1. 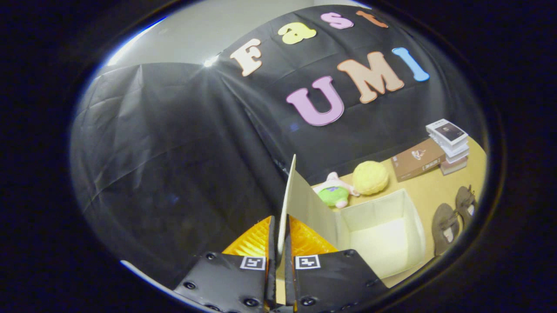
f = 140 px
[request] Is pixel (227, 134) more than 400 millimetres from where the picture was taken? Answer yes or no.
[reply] yes
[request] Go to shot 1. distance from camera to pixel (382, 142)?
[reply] 765 millimetres
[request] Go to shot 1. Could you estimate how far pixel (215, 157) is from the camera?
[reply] 655 millimetres
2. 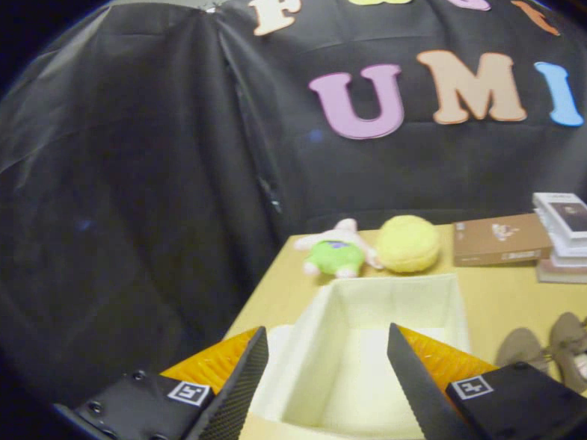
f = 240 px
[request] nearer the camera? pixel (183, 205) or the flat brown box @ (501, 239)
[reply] the flat brown box @ (501, 239)
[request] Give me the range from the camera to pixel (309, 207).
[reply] 1084 millimetres
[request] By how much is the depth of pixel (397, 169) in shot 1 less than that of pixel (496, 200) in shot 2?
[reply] 206 millimetres
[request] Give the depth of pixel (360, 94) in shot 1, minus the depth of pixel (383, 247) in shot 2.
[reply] 113 millimetres
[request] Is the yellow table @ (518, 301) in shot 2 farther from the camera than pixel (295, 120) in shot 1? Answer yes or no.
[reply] no
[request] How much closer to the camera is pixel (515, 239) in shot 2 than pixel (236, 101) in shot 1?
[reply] 466 millimetres
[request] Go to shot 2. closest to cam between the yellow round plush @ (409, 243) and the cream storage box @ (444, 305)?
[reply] the cream storage box
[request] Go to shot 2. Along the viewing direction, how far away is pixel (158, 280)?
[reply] 602 millimetres
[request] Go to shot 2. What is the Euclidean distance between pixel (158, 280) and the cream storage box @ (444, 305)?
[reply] 693 millimetres
